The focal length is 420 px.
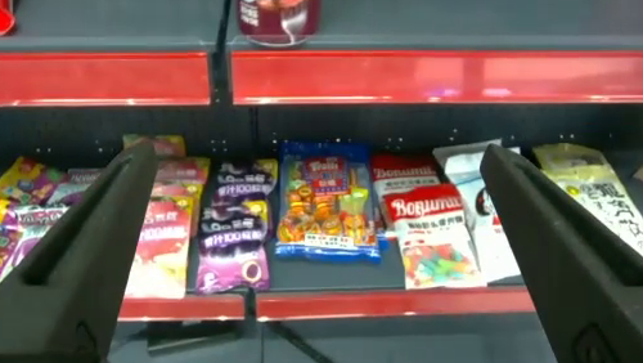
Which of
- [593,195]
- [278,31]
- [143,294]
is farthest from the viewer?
[593,195]

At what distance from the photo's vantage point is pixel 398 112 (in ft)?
2.592

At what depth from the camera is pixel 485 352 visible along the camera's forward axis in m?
1.018

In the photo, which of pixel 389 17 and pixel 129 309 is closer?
pixel 389 17

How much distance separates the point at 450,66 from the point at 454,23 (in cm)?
4.6

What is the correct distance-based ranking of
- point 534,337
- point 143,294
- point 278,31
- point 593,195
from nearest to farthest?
point 278,31 < point 143,294 < point 593,195 < point 534,337

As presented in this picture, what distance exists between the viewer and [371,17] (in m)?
0.352

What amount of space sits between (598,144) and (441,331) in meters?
0.531

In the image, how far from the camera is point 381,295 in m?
0.637

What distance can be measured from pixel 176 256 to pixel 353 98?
419 mm

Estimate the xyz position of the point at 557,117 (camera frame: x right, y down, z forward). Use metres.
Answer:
(0.452, -0.122, 0.836)

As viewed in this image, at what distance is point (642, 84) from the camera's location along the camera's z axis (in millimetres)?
357

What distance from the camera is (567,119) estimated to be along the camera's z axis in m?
0.838

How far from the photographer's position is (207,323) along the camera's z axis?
37.54 inches

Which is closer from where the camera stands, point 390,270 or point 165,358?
point 390,270

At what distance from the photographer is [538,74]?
0.345 meters

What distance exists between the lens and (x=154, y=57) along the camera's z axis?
310mm

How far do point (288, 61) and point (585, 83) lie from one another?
0.241 meters

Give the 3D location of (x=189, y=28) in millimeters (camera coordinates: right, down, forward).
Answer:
(-106, -122, 327)

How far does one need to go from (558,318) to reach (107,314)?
0.323 ft

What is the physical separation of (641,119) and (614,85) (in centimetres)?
60.3

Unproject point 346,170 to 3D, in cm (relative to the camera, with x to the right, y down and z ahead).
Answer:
(4.3, -1.9, 74.2)
